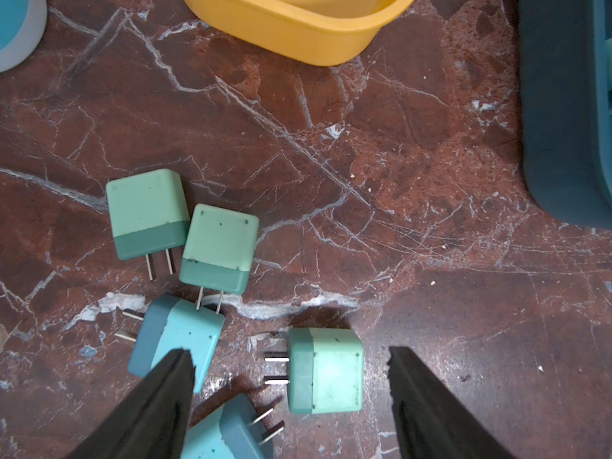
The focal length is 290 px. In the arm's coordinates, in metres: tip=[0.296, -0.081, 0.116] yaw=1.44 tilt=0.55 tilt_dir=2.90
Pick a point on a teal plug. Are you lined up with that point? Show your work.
Teal plug: pixel (323, 357)
Where the gripper would land: (278, 289)
Gap right in the picture: about 0.027 m
Gap up in the picture: about -0.033 m
Picture right, in the arm's axes = (cos(yaw), sin(yaw)) = (cos(1.44), sin(1.44)) = (0.130, 0.991)
Picture up, in the arm's axes = (-sin(yaw), cos(yaw)) = (-0.991, 0.130)
Move = gap right * picture right + gap up * picture up = 0.027 * (0.130, 0.991) + (-0.033) * (-0.991, 0.130) = (0.036, 0.022) m
Goal = tip + move = (0.296, -0.081) + (0.036, 0.022) = (0.332, -0.059) m
Distance to move = sqrt(0.036^2 + 0.022^2) = 0.042 m
Lined up (within 0.02 m)? 0.042 >= 0.02, so no
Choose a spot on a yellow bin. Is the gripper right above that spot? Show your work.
Yellow bin: pixel (280, 12)
Where the gripper would land: (278, 289)
Gap right in the picture: about -0.001 m
Gap up in the picture: about 0.139 m
Picture right, in the arm's axes = (cos(yaw), sin(yaw)) = (cos(1.44), sin(1.44)) = (0.130, 0.991)
Picture up, in the arm's axes = (-sin(yaw), cos(yaw)) = (-0.991, 0.130)
Move = gap right * picture right + gap up * picture up = -0.001 * (0.130, 0.991) + 0.139 * (-0.991, 0.130) = (-0.138, 0.017) m
Goal = tip + move = (0.296, -0.081) + (-0.138, 0.017) = (0.158, -0.064) m
Distance to move = sqrt((-0.138)^2 + 0.017^2) = 0.139 m
Lined up (within 0.02 m)? 0.139 >= 0.02, so no
